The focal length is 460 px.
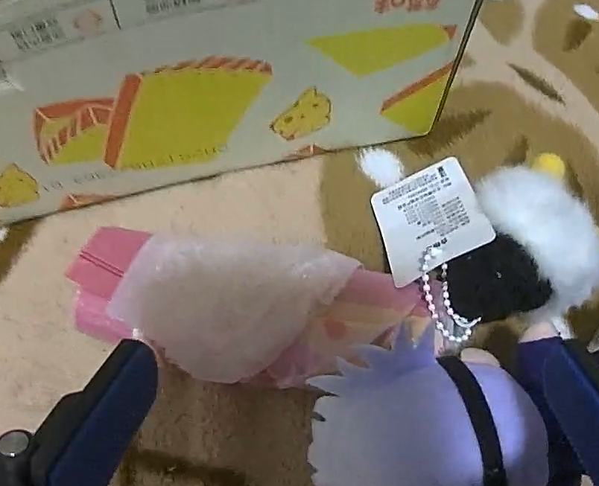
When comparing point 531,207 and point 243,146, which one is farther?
point 243,146

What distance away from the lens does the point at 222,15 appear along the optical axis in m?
0.12

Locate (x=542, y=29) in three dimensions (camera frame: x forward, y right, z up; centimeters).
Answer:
(24.9, 15.8, 14.1)

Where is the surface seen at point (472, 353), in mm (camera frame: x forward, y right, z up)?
(133, 53, -35)

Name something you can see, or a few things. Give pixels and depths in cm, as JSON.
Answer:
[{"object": "purple plush doll", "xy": [433, 456], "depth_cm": 10.2}, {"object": "pink wrapped packet", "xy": [224, 307], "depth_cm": 14.6}, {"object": "open cardboard box", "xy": [209, 24], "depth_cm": 12.5}, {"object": "paper tag", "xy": [433, 218], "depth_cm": 16.9}]

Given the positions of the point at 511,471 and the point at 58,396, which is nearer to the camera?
the point at 511,471

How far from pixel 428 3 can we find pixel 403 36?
0.02 m

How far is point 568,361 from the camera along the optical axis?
0.09 meters

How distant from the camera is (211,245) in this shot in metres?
0.16

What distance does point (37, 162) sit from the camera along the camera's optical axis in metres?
0.16

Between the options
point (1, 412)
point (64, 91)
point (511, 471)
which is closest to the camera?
point (511, 471)

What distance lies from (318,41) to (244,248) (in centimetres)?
7.6

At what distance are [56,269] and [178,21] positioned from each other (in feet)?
0.39

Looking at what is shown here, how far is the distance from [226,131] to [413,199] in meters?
0.08

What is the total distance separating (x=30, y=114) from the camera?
135 millimetres

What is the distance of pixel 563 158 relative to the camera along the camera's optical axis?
201 millimetres

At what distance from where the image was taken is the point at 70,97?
0.442ft

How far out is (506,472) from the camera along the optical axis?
0.329ft
